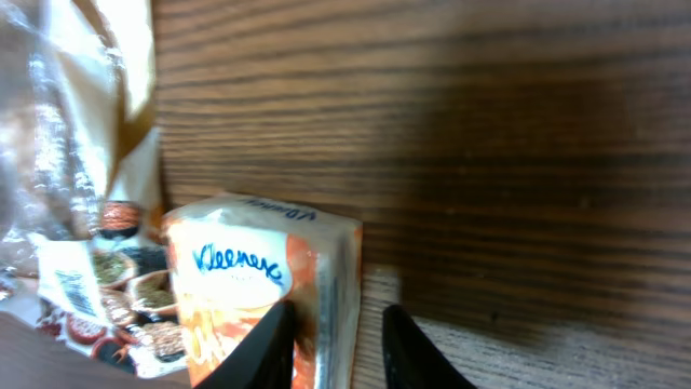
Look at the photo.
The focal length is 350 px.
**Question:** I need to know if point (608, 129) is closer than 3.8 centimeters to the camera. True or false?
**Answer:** False

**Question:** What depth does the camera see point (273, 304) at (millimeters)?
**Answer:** 90 millimeters

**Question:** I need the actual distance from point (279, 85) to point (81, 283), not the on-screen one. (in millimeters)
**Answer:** 99 millimeters

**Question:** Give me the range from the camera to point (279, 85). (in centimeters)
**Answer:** 9.9 centimeters

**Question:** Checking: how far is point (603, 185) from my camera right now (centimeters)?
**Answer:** 7.2 centimeters

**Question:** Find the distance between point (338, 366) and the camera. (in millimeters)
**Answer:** 97 millimeters

